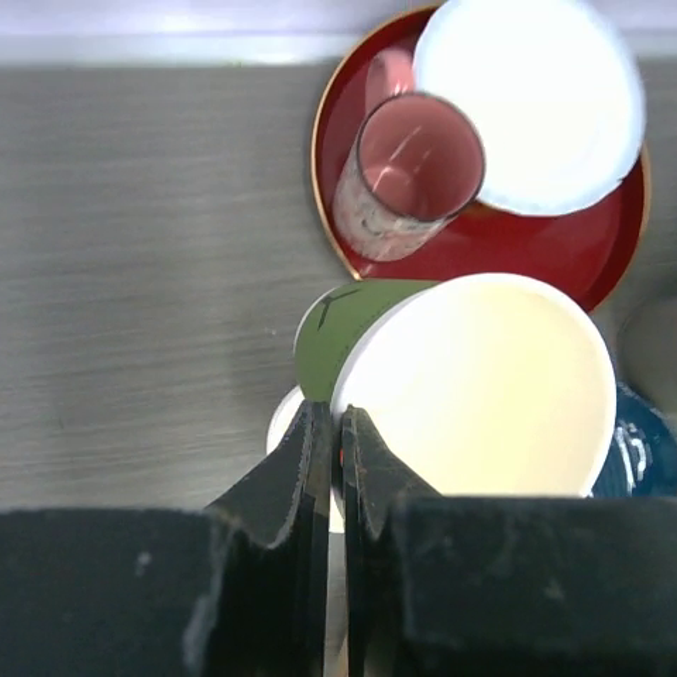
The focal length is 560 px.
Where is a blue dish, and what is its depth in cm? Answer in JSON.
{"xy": [645, 464], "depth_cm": 46.9}
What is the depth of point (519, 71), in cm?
48.0
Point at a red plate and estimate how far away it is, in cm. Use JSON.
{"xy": [578, 253], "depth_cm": 49.8}
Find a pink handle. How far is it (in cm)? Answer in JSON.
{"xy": [391, 76], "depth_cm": 45.3}
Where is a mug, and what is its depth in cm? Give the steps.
Position in the image: (412, 172)
Edge pixels: (388, 259), (433, 96)
Apparent size = sqrt((433 - 388)^2 + (259 - 96)^2) = 169 px
True size: about 12.3 cm
Depth = focal length * true size / apparent size = 560 * 12.3 / 169 = 40.8 cm
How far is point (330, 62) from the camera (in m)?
0.477
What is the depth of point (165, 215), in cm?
44.2
